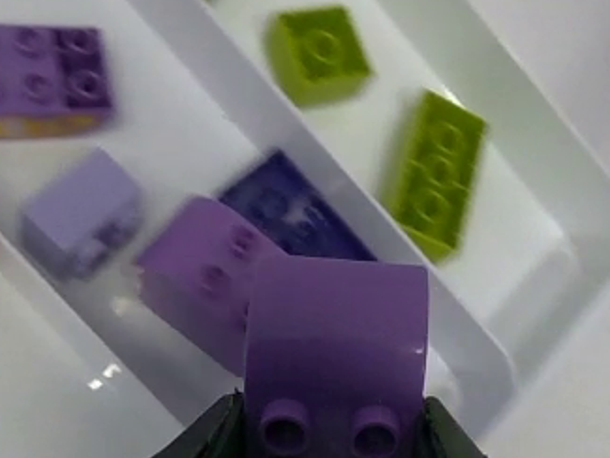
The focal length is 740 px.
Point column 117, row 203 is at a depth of 23.2 cm.
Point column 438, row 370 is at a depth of 28.7 cm.
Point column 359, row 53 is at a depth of 30.0 cm.
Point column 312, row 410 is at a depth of 12.7 cm.
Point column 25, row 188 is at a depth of 25.5 cm.
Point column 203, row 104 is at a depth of 29.1 cm.
